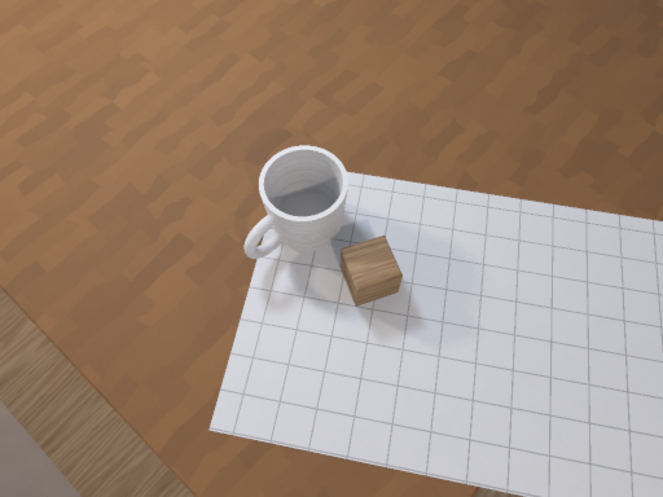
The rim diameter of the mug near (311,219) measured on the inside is 6.4 cm.
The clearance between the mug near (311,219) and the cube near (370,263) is 2.1 cm.
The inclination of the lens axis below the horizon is 64°.
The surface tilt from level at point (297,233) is 86°.
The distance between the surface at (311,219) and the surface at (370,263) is 6.0 cm.
